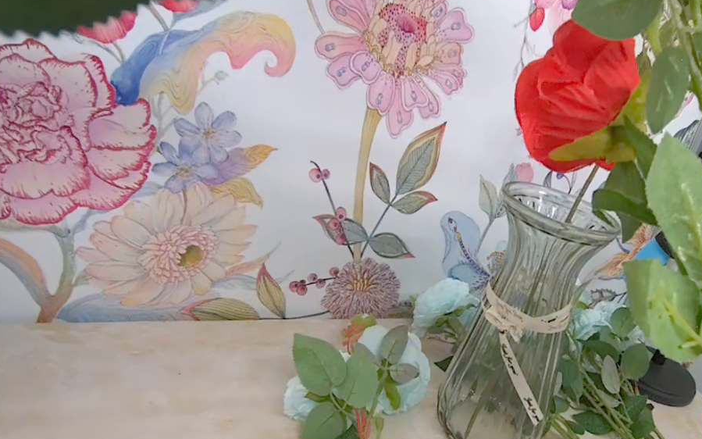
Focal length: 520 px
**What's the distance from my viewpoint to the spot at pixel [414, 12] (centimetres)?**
51.6 centimetres

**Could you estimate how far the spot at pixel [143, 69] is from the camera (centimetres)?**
47.5 centimetres

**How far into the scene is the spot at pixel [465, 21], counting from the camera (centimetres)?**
53.3 centimetres

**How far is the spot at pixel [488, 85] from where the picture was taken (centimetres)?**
56.4 centimetres

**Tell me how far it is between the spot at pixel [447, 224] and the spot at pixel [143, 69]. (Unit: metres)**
0.318 metres

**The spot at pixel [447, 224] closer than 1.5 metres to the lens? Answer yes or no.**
Yes

